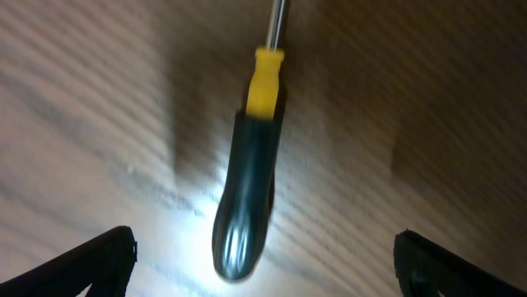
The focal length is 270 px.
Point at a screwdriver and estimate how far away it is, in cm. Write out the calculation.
Position in the image: (251, 174)
Endpoints: (232, 135), (278, 145)
Span in pixels = sqrt((278 - 232)**2 + (145 - 135)**2) = 47 px
True span ~ 1.9 cm
Distance from the camera = focal length * true span / span in pixels = 270 * 1.9 / 47 = 10.9 cm
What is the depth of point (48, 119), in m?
0.117
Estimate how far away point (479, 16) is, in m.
0.097
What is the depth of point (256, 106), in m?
0.097
